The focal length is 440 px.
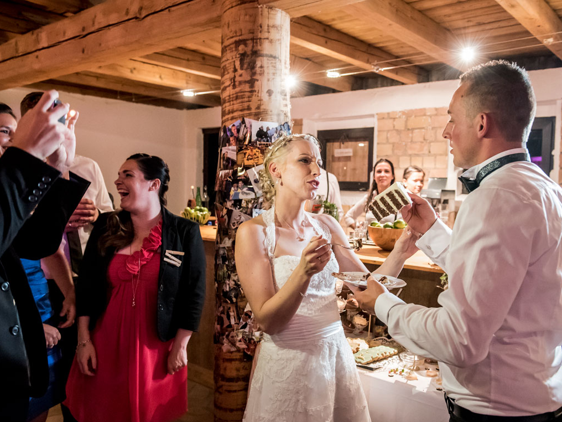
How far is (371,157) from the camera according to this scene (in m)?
6.52

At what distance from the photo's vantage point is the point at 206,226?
174 inches

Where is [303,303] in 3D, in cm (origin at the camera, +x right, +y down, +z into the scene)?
(9, 37, 177)

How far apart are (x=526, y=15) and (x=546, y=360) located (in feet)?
10.6

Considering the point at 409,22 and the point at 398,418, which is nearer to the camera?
the point at 398,418

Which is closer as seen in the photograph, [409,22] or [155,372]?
[155,372]

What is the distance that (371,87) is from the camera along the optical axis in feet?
21.8

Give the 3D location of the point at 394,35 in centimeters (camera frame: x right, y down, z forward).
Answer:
(103, -159, 398)

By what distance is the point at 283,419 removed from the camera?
5.40 feet

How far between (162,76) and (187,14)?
3.27 m

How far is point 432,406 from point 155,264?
1565 mm

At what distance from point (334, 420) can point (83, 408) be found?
1.24 meters

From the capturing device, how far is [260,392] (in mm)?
1736

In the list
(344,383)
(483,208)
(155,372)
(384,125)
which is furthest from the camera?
(384,125)

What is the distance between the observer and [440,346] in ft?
3.83

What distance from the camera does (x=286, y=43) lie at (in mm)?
2543

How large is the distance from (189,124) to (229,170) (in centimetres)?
652

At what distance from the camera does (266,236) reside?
1.78 m

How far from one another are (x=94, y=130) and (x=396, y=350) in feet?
20.8

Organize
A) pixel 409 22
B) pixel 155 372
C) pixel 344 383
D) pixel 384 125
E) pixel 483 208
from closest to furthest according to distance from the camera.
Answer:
pixel 483 208, pixel 344 383, pixel 155 372, pixel 409 22, pixel 384 125

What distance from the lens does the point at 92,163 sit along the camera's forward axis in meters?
3.06

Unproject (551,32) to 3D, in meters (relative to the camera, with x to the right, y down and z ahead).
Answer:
(2.39, -1.58, 3.89)

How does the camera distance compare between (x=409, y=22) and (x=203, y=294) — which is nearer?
(x=203, y=294)
